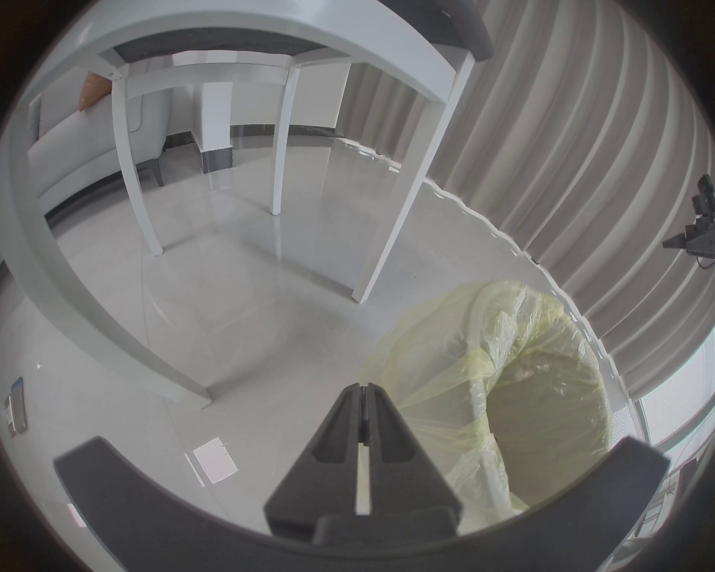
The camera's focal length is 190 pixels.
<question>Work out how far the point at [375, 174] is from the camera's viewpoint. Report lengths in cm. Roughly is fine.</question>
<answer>Approximately 104 centimetres.</answer>
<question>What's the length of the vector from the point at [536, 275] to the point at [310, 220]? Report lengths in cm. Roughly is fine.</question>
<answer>Around 121 centimetres.</answer>
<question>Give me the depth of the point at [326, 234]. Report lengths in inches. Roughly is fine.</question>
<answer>Somewhere near 21 inches.</answer>
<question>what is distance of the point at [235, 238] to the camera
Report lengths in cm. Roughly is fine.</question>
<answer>43 centimetres from the camera.</answer>
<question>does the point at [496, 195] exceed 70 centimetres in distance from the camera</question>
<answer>Yes.</answer>
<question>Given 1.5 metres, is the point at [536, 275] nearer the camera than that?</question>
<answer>Yes.</answer>
